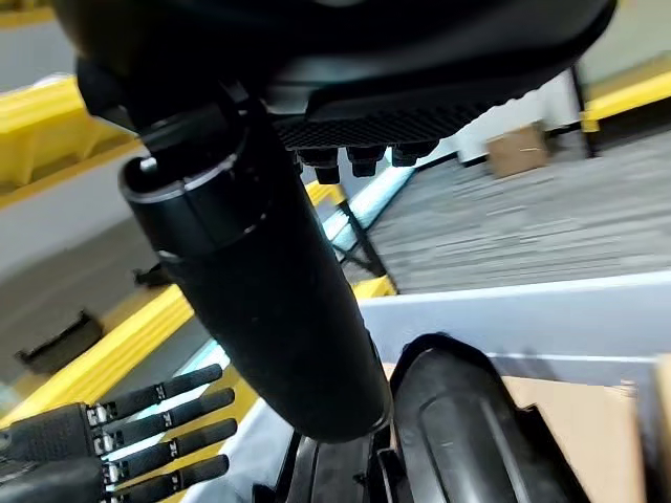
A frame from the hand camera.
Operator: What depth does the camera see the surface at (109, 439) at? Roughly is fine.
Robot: The surface at (109, 439) sits about 0.23 meters away.
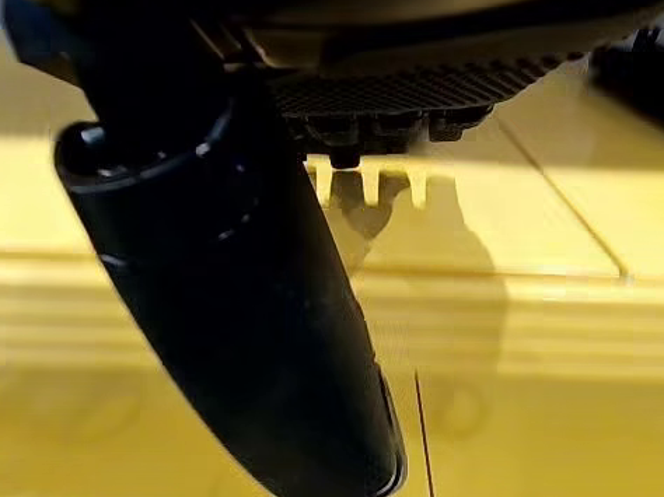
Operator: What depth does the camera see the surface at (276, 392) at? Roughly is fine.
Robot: The surface at (276, 392) sits about 0.07 meters away.
